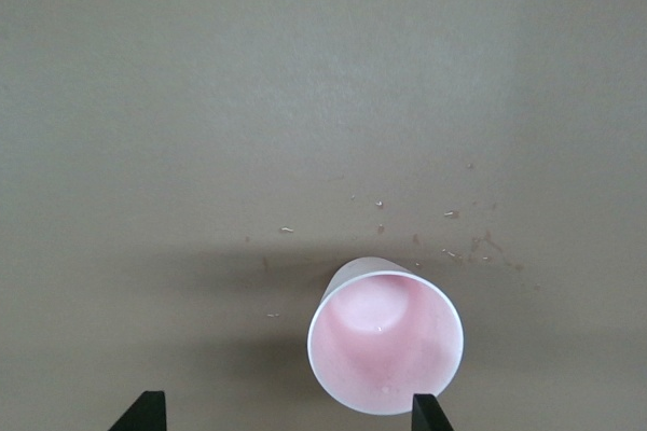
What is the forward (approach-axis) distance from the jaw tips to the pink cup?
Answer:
11.0 centimetres.
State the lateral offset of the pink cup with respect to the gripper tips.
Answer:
Probably 5.4 centimetres to the right.
